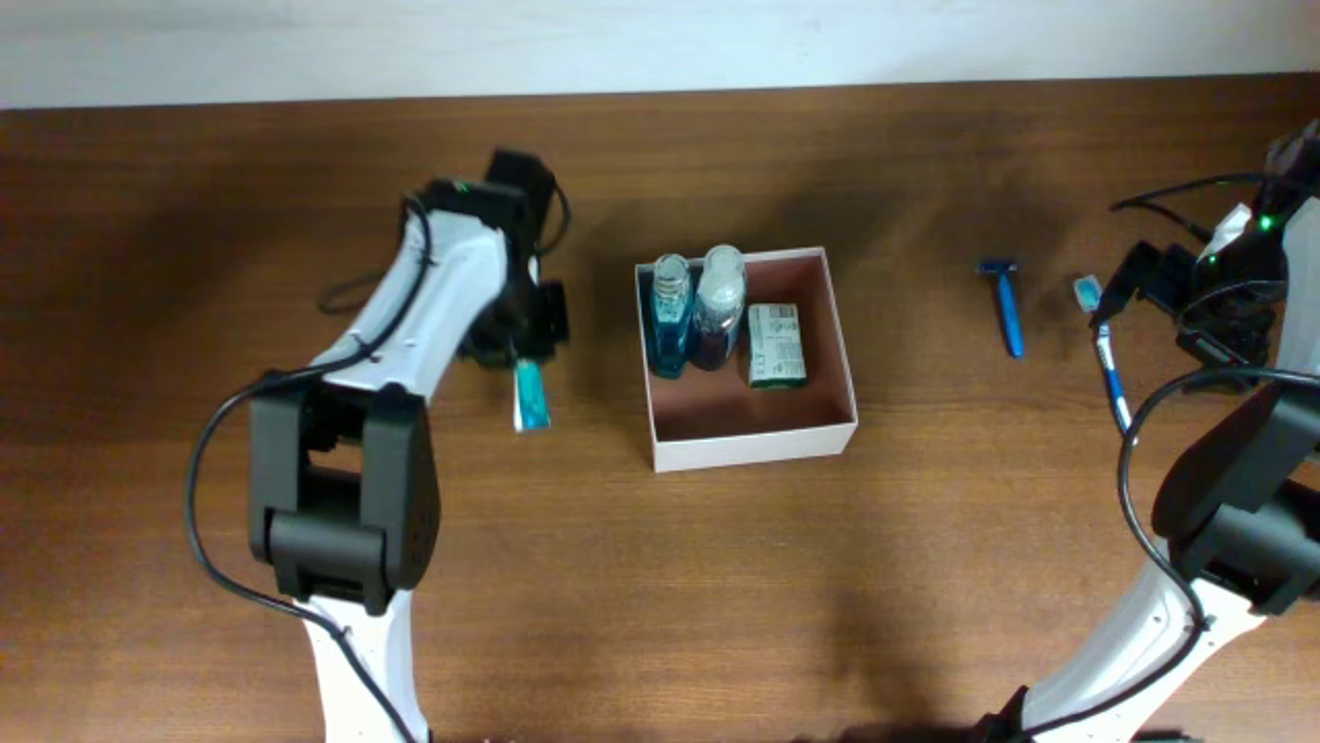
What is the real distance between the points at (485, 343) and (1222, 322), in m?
0.603
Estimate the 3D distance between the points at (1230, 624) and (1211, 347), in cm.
27.6
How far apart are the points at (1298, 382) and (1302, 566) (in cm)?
10.9
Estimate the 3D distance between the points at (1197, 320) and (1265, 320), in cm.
6.5
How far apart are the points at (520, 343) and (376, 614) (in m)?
0.323
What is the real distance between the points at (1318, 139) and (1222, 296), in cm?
13.4
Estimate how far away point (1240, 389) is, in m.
0.771
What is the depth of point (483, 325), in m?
0.794
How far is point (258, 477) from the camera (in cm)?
51.9
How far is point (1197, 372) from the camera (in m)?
0.837
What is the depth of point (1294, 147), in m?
0.638
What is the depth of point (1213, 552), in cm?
54.6
